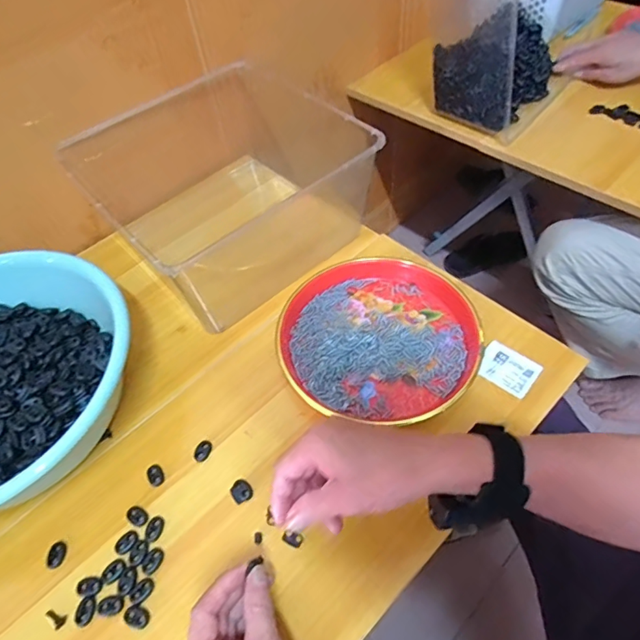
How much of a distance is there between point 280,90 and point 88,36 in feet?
0.93

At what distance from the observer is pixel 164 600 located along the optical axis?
408 millimetres

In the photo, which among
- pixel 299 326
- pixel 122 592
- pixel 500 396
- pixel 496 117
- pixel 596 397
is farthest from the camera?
pixel 596 397

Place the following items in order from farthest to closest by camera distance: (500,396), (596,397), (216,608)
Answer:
(596,397), (500,396), (216,608)

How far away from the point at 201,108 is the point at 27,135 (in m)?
0.23

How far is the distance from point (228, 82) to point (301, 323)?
14.51 inches

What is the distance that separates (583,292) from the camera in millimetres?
726

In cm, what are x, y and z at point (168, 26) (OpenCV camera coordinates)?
(-18.0, -34.9, 57.1)

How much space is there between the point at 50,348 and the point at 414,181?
126.2cm

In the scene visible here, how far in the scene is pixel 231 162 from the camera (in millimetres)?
755

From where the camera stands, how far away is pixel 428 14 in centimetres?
83.1

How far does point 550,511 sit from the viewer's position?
35.1 centimetres

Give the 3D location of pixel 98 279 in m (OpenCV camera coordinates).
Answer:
(-0.234, -0.043, 0.506)

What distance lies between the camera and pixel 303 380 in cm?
51.5

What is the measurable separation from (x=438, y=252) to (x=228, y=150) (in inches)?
26.05

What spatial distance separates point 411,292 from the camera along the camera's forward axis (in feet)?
1.90

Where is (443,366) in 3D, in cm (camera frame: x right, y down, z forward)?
(13.3, 5.0, 51.8)

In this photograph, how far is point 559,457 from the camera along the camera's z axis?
332 mm

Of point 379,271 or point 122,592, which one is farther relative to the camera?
point 379,271

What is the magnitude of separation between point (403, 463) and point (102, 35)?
1.839 feet

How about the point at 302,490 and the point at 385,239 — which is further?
the point at 385,239

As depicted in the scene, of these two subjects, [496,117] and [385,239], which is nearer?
[385,239]

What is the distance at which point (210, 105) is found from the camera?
67.8cm
